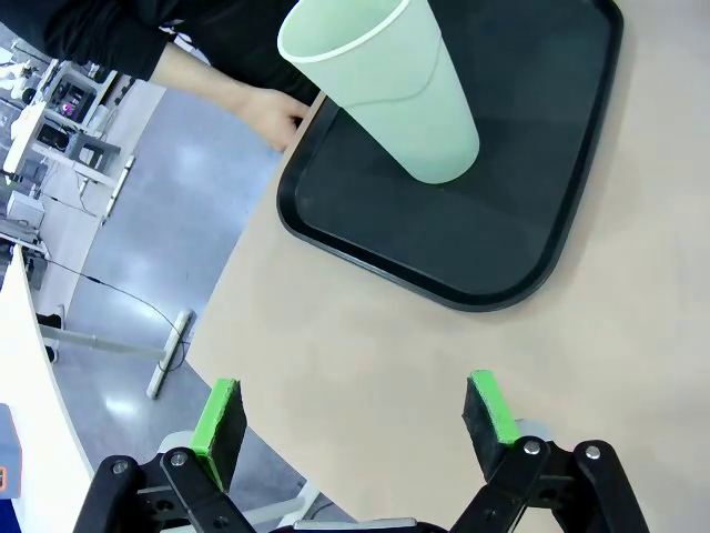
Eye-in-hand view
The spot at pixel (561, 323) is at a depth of 9.3 in.
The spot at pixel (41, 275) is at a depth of 128.7 in.
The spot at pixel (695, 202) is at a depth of 8.0 in.
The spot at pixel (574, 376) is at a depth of 8.8 in.
